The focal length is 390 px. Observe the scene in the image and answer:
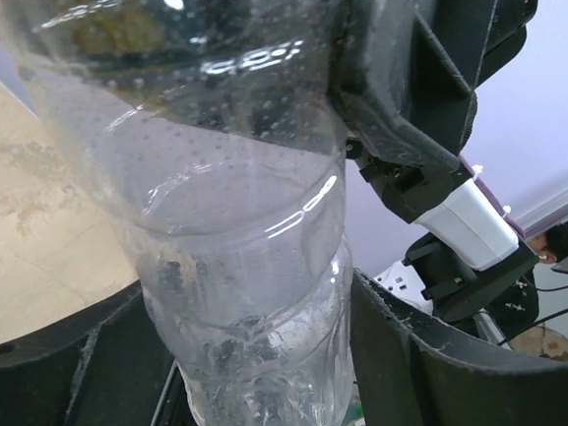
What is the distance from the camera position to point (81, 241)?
52.7 cm

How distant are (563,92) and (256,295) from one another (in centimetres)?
74.3

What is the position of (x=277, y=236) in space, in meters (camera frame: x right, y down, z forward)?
(-0.001, 0.004, 0.071)

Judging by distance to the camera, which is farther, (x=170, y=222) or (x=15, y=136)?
(x=15, y=136)

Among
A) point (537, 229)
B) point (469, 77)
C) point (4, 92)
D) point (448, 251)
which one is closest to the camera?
point (469, 77)

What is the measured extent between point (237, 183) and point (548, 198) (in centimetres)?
82.1

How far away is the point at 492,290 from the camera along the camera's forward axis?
42.1 centimetres

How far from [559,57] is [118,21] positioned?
74.7cm

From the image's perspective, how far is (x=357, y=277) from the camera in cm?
12.8

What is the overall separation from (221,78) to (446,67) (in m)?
0.070

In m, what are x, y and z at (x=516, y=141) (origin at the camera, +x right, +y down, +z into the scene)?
(0.403, -0.125, 0.662)

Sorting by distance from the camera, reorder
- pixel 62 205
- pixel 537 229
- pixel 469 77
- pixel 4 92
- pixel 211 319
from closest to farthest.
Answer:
pixel 211 319 < pixel 469 77 < pixel 62 205 < pixel 4 92 < pixel 537 229

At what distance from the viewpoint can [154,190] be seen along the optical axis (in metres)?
0.061

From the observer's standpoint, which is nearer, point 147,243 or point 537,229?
point 147,243

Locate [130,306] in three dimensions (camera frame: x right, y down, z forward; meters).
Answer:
(-0.040, 0.024, 0.099)

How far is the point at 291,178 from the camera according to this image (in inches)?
2.57

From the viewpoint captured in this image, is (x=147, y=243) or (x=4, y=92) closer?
(x=147, y=243)

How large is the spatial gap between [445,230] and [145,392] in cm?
30.1

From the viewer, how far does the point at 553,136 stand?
656 millimetres

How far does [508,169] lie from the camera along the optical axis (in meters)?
0.688

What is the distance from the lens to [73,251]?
50.4cm

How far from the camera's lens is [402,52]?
0.239 ft

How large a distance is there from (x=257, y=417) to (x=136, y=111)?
0.298 feet
